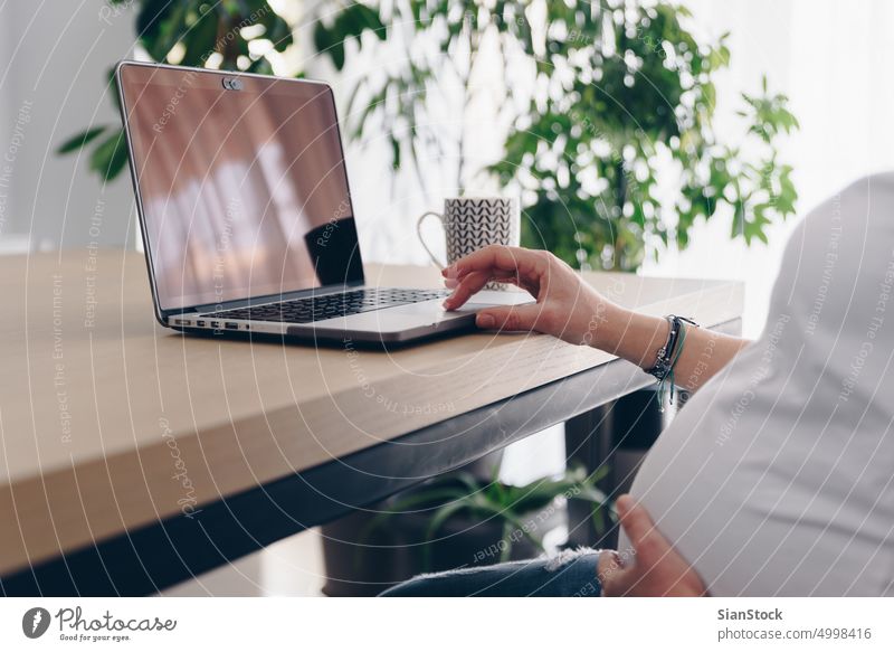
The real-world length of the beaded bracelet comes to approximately 0.3 ft.
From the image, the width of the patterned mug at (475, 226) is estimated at 0.3 ft.
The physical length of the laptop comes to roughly 1.2 ft.
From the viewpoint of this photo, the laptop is 4.2 ft away.
